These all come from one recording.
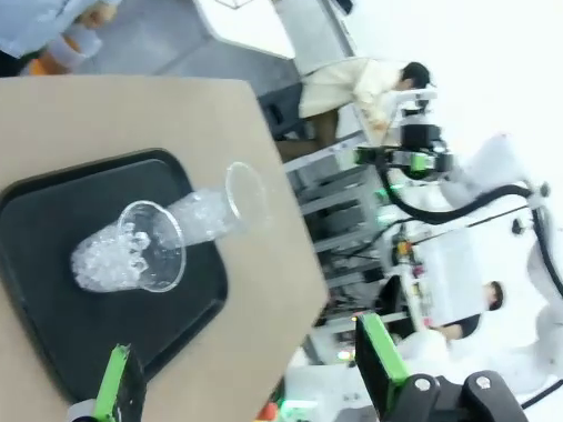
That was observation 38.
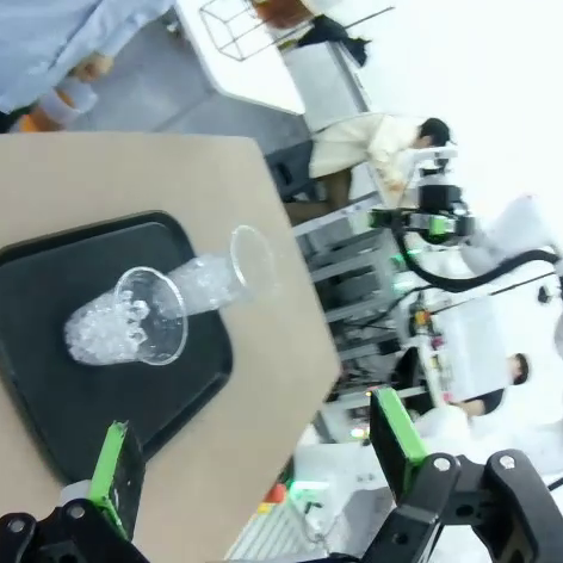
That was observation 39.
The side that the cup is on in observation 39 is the left.
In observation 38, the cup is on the left.
